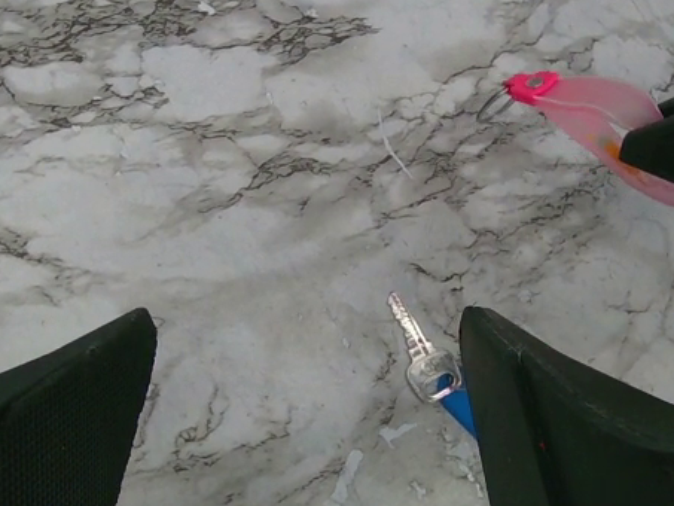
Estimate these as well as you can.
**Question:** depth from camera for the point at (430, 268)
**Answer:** The camera is 28.4 centimetres from the point at (430, 268).

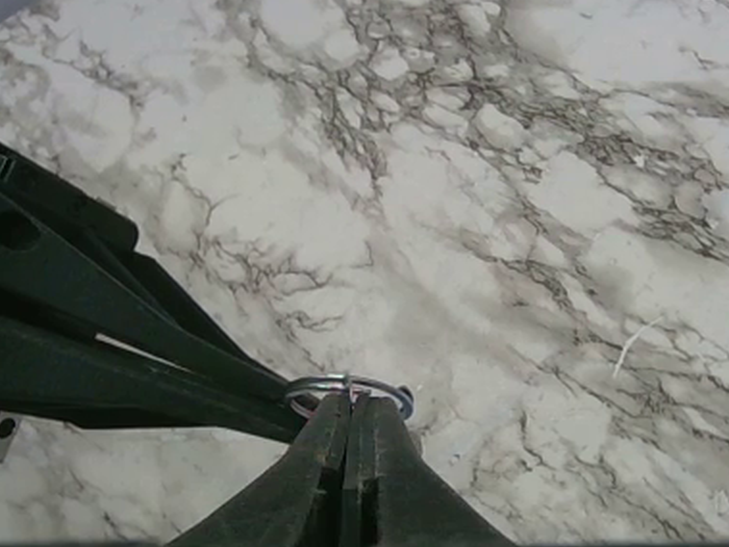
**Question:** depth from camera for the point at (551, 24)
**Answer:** The camera is 49.3 centimetres from the point at (551, 24).

